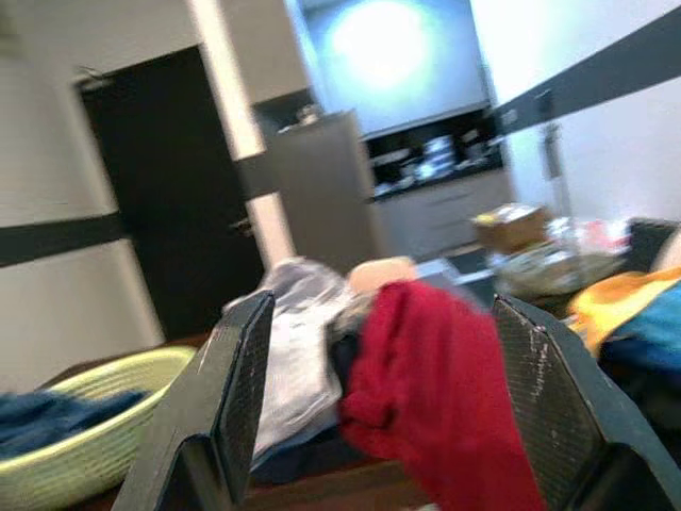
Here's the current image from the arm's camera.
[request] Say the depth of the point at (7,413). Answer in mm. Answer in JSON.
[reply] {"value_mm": 538}
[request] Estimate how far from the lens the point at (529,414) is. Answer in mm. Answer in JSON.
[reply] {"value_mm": 88}
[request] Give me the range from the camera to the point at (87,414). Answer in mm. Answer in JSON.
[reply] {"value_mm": 535}
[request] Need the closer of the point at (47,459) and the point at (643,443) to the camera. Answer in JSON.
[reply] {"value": "point at (643,443)"}
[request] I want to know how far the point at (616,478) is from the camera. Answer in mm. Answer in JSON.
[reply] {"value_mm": 66}
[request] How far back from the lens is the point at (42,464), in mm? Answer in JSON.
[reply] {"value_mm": 406}
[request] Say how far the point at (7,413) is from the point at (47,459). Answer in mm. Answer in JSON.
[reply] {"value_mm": 193}
